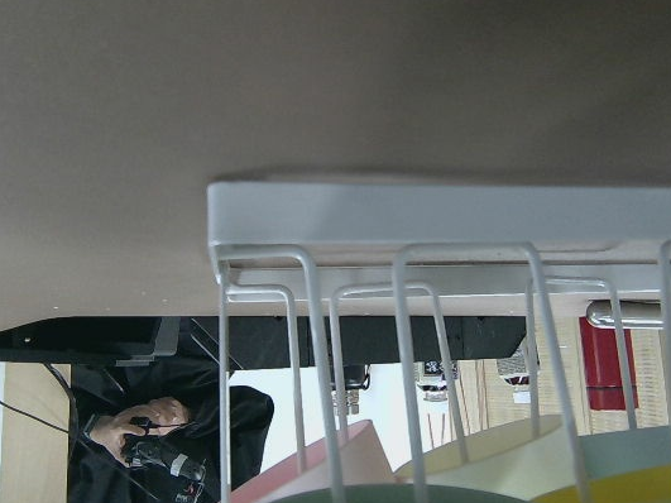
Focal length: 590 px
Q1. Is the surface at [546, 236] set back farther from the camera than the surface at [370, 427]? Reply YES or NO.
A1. NO

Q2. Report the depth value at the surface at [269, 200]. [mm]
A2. The surface at [269, 200] sits about 133 mm away.

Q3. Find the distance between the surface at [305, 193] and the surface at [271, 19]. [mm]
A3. roughly 63 mm

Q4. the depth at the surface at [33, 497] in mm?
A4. About 932 mm from the camera.

